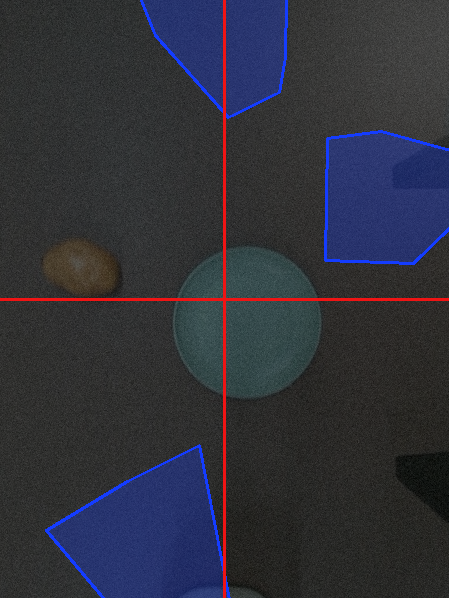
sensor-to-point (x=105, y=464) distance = 0.598 meters.
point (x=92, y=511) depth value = 0.597 meters.
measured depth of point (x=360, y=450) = 0.637 meters.
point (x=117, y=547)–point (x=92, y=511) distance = 0.059 meters.
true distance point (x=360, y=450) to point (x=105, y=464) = 0.353 meters.
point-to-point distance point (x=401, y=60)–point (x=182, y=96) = 0.327 meters.
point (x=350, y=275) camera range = 0.632 meters.
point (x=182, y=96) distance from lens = 0.602 meters.
